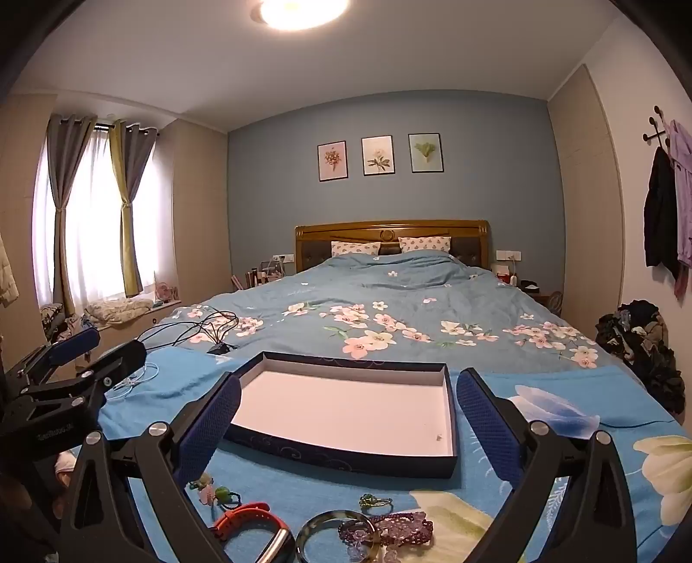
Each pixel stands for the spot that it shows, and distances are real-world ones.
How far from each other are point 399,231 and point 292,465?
2.213 meters

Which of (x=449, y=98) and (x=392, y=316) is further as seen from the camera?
(x=449, y=98)

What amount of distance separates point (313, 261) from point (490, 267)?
1644 millimetres

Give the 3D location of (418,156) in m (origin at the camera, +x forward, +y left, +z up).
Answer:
(2.110, -0.644, 1.309)

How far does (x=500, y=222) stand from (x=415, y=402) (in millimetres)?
2288

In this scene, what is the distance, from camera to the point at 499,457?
65 mm

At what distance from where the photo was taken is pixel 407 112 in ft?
6.649

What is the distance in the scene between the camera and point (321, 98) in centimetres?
212.1

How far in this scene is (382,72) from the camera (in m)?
1.671

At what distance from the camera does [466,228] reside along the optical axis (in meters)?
2.078

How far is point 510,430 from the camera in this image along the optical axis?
0.063 meters

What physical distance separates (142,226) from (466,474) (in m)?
2.971

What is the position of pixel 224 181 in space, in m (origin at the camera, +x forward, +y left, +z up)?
(2.672, 1.449, 1.399)

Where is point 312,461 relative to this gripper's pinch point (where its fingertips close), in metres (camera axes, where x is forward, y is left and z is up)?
(0.094, 0.035, -0.119)

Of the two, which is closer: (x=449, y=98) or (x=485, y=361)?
(x=485, y=361)

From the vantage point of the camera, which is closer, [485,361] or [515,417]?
[515,417]

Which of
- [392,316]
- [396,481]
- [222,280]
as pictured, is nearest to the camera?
[396,481]

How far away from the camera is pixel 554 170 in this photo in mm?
1722

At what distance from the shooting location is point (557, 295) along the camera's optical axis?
77.53 inches

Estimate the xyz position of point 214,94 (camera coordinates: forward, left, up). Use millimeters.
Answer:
(1657, 1219, 1886)

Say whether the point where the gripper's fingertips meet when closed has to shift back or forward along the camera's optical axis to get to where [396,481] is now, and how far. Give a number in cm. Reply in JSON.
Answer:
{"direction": "forward", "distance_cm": 7.0}

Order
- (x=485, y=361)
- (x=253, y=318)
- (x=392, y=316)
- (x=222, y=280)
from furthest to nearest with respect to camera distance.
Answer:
1. (x=222, y=280)
2. (x=253, y=318)
3. (x=392, y=316)
4. (x=485, y=361)

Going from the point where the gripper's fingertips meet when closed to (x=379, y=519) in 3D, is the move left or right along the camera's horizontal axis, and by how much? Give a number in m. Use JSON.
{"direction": "right", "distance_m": 0.023}

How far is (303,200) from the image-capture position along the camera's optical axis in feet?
8.252

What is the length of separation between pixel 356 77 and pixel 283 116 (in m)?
0.979

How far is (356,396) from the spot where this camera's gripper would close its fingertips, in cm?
23.7

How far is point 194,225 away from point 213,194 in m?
0.466
